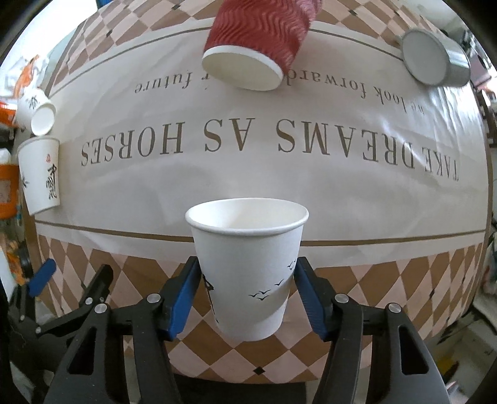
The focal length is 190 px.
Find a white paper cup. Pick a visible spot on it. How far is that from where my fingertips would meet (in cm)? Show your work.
Where the fingertips would meet: pixel (248, 264), depth: about 12.9 cm
White paper cup: pixel (247, 240), depth: about 7.8 cm
Ahead = object depth - fingertip depth = 7.8 - 12.9 = -5.1 cm
Right of the fingertips: about -0.1 cm
Down from the fingertips: about -2.4 cm
Total distance = sqrt(ahead^2 + right^2 + down^2) = sqrt((-5.1)^2 + (-0.1)^2 + (-2.4)^2) = 5.6 cm
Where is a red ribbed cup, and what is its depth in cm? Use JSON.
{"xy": [257, 61], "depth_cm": 9.0}
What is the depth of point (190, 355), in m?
0.173
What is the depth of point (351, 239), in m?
0.150
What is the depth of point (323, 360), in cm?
16.5
